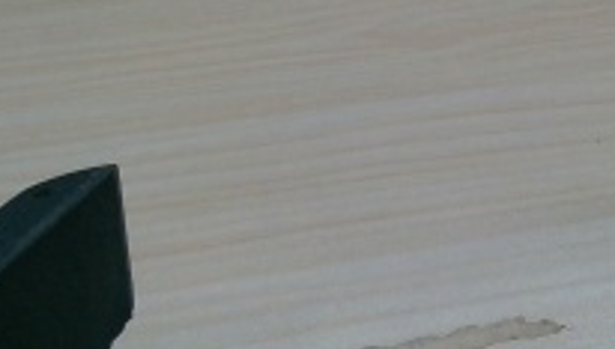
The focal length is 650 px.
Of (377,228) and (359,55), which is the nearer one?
(377,228)

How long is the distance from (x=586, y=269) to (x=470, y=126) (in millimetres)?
60

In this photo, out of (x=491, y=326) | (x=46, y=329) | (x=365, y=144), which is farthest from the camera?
(x=365, y=144)

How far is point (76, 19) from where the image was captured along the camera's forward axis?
10.45 inches

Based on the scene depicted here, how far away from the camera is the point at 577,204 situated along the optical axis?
16.9 cm

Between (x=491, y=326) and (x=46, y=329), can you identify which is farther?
(x=491, y=326)

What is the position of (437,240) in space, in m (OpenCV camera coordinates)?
(0.034, 0.017, 0.165)

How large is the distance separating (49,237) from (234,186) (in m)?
0.113

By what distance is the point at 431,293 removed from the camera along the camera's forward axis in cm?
15.4

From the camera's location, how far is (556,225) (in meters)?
0.165

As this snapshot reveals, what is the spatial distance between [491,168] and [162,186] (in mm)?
94

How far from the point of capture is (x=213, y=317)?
155 millimetres

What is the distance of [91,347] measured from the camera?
0.081m

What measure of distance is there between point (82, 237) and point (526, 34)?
0.197m

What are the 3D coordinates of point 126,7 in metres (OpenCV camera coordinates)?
(-0.073, -0.068, 0.270)

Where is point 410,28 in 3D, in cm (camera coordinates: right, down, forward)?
(4.0, -5.6, 24.3)

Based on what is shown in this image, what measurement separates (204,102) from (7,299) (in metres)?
0.154

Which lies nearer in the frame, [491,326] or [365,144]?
[491,326]

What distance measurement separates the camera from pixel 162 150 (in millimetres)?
201

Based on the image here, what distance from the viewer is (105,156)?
0.660ft

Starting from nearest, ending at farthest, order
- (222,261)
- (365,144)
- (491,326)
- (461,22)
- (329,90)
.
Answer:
(491,326), (222,261), (365,144), (329,90), (461,22)

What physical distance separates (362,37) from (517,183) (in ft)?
0.300

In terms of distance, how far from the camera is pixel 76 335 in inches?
3.09
